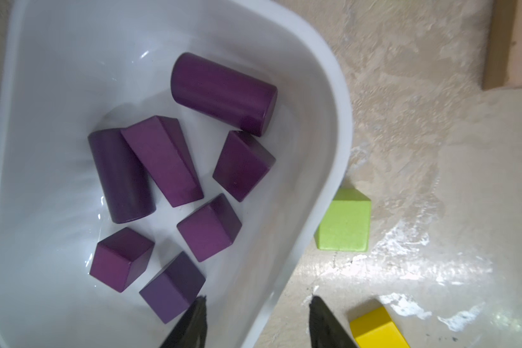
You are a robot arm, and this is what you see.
Input: left/right distance from the fingertips to the yellow block
Output: It comes to 8.7 cm to the right.
Input: whats the distance gripper tips -> the purple bar seen at (210, 88)
Output: About 11.0 cm straight-line.
Input: For the next grasp on the purple cube seen at (121, 257), shift left or shift right?
Output: Left for the purple cube seen at (121, 257).
